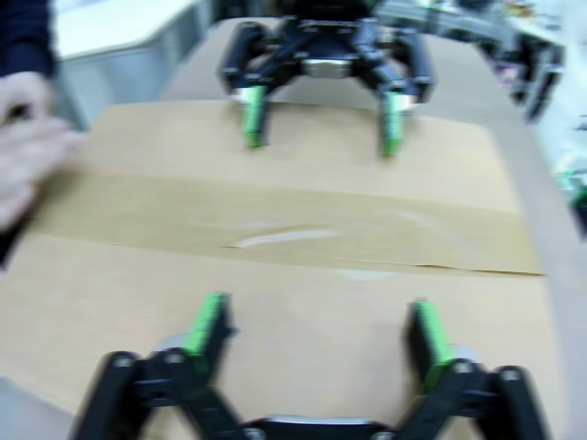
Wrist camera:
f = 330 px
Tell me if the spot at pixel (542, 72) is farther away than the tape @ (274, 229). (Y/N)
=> Y
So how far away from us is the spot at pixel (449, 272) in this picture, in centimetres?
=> approx. 15.4 cm
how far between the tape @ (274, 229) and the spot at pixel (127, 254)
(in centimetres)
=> approx. 8.1 cm
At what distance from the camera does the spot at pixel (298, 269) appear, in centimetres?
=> approx. 15.8 cm
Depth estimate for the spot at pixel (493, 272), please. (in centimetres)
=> approx. 15.2 cm
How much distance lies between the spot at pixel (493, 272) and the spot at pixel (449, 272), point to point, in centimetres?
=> approx. 2.7 cm
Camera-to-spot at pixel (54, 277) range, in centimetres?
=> approx. 15.1 cm
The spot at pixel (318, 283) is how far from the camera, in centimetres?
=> approx. 15.2 cm
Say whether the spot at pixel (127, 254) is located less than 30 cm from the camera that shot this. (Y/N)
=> Y
